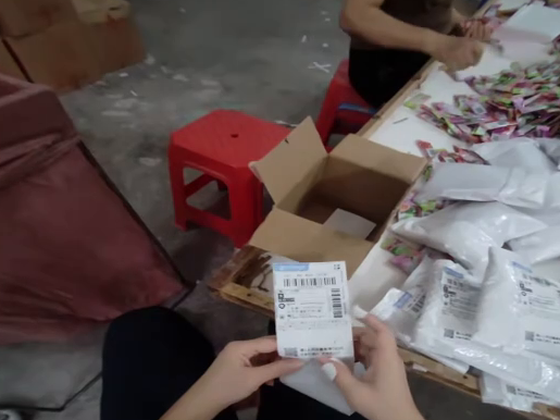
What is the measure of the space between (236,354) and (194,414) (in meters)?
0.076

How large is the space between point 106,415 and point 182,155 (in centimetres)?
81.7

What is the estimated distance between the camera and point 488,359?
1.134 feet

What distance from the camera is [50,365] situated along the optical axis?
3.068 feet

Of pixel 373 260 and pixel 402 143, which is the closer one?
pixel 373 260

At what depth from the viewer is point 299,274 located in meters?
0.348

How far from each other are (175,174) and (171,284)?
0.424 metres

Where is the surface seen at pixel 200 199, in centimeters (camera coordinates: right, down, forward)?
(-32.5, -4.5, 151.5)

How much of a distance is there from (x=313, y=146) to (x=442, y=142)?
0.477 m

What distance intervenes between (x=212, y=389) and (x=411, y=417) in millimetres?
182

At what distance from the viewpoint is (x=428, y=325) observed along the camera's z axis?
0.356m

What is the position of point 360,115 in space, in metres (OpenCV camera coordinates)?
(0.291, -0.423, 1.360)

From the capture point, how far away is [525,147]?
71.5cm

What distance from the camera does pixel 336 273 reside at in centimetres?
34.5

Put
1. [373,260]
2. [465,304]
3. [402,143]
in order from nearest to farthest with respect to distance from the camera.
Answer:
1. [465,304]
2. [373,260]
3. [402,143]

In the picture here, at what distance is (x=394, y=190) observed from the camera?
514 mm

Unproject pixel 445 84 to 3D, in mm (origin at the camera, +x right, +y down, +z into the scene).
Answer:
(464, -442, 1074)

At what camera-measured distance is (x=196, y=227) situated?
1.261 m

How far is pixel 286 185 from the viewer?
0.452 metres

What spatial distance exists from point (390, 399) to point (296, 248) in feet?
0.745

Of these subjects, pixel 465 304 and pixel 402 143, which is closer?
pixel 465 304

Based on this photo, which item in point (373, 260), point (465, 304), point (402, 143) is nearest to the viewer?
point (465, 304)
